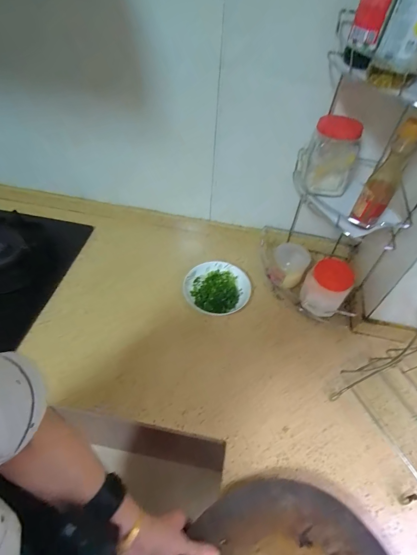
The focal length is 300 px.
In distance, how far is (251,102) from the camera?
2.247 feet

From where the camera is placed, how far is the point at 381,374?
2.201ft

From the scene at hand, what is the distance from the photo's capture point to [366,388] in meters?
0.65

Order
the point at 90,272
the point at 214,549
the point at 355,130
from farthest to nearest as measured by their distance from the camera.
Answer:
the point at 90,272 > the point at 355,130 > the point at 214,549

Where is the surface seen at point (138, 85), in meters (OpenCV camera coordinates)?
(-0.187, -0.516, 0.845)

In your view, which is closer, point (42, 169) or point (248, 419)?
point (248, 419)

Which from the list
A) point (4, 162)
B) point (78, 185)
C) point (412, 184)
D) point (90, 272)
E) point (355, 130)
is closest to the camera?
point (355, 130)

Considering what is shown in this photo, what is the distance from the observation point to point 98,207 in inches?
39.40

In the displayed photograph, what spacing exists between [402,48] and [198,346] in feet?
2.03

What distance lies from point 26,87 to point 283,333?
2.796ft

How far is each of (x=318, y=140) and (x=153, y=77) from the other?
47.2 cm

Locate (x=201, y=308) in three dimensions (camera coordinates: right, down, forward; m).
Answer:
(-0.016, 0.078, 0.759)

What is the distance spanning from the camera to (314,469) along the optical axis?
55.0 cm

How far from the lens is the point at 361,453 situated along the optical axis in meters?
0.57

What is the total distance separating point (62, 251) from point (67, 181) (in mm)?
476

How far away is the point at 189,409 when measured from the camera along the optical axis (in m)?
0.61

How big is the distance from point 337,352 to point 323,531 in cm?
35.8

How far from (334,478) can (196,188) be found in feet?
3.85

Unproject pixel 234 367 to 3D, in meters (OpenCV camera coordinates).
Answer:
(0.058, 0.202, 0.672)

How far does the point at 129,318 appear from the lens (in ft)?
2.51

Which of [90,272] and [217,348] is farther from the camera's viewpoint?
[90,272]

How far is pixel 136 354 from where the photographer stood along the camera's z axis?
69.8 cm

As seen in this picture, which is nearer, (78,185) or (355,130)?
(355,130)
